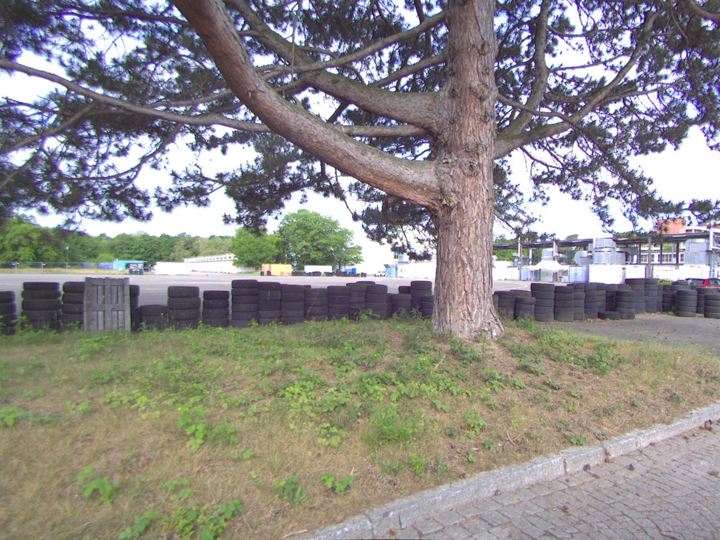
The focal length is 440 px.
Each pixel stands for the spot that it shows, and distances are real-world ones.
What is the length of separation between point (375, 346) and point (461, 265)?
1.75 meters

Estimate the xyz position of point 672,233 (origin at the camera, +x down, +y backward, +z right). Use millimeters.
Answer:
(-5065, -61269, 45273)

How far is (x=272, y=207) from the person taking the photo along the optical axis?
11.6 metres

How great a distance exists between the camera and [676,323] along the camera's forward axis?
39.9 feet

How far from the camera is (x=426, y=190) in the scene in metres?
6.79

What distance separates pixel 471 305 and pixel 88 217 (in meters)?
6.36

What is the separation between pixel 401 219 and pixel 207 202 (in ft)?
16.1

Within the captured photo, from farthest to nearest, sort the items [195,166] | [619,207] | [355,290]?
[355,290] > [195,166] > [619,207]

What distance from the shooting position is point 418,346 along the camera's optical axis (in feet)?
20.1

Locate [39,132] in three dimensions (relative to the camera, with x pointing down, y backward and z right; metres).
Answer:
(-1.80, -6.37, -4.36)

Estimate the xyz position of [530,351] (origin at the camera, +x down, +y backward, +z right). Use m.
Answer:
(1.07, -5.88, 2.32)

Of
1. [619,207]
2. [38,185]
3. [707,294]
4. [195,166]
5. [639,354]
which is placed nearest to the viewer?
[639,354]

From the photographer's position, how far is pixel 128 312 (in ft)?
31.3

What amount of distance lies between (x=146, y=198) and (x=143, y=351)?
424cm

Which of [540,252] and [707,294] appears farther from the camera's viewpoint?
[540,252]

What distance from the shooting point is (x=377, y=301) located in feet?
42.0

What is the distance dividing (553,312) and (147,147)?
39.2ft

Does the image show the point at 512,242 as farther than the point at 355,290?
No

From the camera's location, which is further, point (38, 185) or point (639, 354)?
point (38, 185)

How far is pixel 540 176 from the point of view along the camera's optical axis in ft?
48.1

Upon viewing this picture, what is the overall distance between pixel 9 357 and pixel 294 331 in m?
4.13

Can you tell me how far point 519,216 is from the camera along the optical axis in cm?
944

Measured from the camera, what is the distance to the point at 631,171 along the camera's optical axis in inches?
396
